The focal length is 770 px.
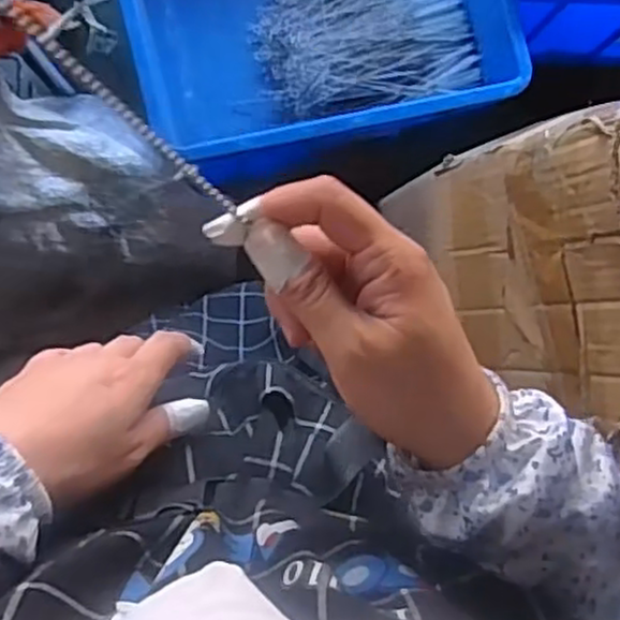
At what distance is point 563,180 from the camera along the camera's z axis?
17.95 inches

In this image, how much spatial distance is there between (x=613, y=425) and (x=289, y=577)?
0.882 ft

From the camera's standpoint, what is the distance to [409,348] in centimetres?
26.1

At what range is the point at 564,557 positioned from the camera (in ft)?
0.94

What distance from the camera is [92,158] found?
74.7 centimetres

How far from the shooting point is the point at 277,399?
1.342ft

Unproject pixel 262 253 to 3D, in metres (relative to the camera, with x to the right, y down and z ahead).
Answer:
(-0.016, -0.020, 0.271)

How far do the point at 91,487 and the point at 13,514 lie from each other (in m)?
0.05

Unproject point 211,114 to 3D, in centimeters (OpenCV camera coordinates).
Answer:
(-12.5, -25.6, 101.2)

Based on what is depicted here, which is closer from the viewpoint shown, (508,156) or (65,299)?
(508,156)

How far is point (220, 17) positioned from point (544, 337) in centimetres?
70.4

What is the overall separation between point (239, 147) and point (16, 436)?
1.670 ft

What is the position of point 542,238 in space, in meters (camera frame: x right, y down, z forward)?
(0.151, -0.046, 0.486)

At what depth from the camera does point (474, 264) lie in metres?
0.56

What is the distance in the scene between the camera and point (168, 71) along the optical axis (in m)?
1.03

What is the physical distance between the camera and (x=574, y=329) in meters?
0.47

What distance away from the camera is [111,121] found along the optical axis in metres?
0.86

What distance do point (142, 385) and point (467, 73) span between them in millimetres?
672
